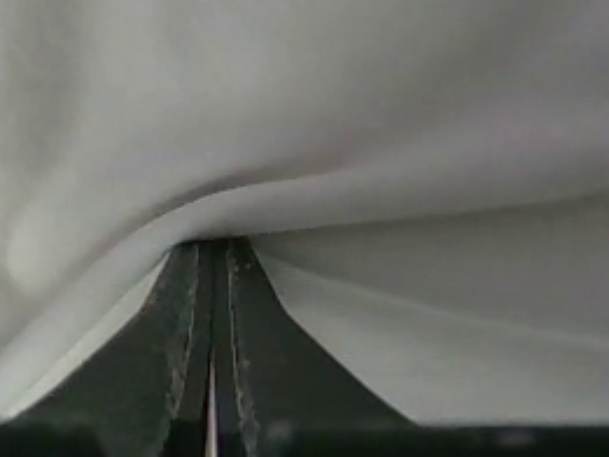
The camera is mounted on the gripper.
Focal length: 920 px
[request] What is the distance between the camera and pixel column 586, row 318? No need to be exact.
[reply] The camera is separated from pixel column 586, row 318 by 141mm.
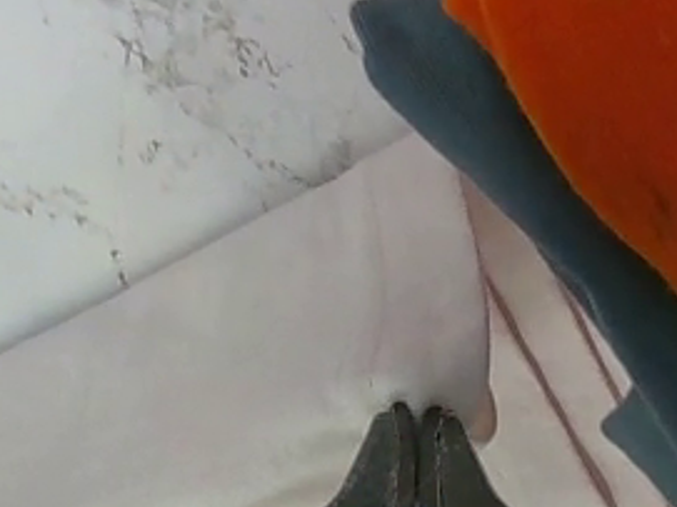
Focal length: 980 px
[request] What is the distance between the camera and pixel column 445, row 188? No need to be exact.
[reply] The camera is separated from pixel column 445, row 188 by 207mm.
